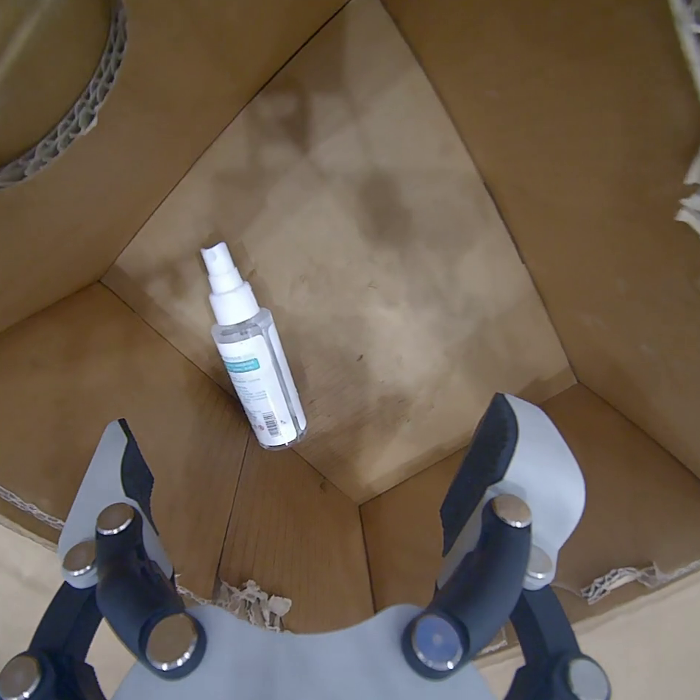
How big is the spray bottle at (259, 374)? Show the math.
Actual size ≈ 13.8 cm
Edges: (214, 246), (285, 447)
Apparent size = √((285 - 214)² + (447 - 246)²) = 213 px
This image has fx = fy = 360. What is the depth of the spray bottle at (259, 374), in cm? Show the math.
Depth = focal length · actual size / apparent size = 360 · 13.8 / 213 = 23.3 cm
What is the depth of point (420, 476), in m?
0.32
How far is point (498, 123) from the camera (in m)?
0.15
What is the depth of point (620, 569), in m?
0.18
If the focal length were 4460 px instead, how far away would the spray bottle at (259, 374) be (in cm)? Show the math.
Depth = focal length · actual size / apparent size = 4460 · 13.8 / 213 = 289.0 cm
